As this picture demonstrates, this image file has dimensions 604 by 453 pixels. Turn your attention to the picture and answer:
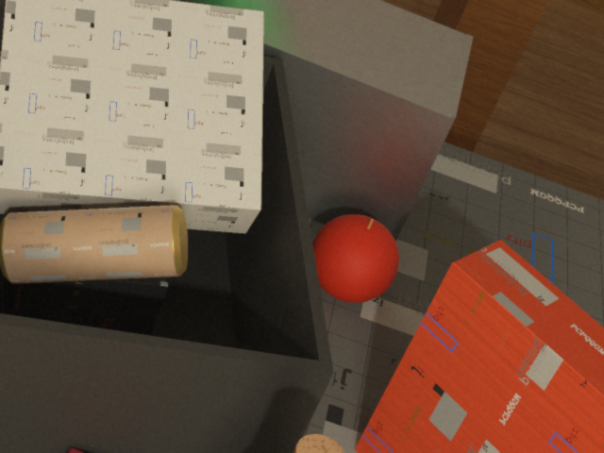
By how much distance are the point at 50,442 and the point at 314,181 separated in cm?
45.0

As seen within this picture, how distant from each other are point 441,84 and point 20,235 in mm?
461

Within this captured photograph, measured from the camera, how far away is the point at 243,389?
896 millimetres

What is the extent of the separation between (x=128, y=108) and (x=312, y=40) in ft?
0.849

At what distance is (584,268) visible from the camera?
138.3 centimetres

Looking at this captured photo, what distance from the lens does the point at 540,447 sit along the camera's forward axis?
94.4 centimetres

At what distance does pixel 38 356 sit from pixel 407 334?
449 millimetres

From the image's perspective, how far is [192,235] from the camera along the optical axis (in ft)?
4.000

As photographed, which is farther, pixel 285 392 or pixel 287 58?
pixel 287 58

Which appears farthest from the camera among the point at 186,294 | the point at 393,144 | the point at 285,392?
the point at 393,144

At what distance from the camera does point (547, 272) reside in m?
1.358

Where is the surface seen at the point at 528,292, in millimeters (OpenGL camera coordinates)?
(164, -48, -954)

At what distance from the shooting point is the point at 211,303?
3.799 feet

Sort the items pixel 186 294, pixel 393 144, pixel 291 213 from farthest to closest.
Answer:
pixel 393 144 > pixel 186 294 > pixel 291 213

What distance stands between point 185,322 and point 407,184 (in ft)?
0.870

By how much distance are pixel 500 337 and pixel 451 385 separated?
0.068 metres

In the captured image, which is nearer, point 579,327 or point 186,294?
point 579,327

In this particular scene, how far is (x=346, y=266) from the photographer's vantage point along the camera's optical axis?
1.172 metres

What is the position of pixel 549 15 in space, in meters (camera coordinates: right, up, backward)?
(0.724, 0.616, -3.835)

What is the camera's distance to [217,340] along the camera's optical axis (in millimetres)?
1125

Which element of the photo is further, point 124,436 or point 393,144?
point 393,144

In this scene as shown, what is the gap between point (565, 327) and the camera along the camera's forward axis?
0.937m

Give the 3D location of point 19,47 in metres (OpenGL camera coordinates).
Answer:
(-0.221, 0.140, -1.025)
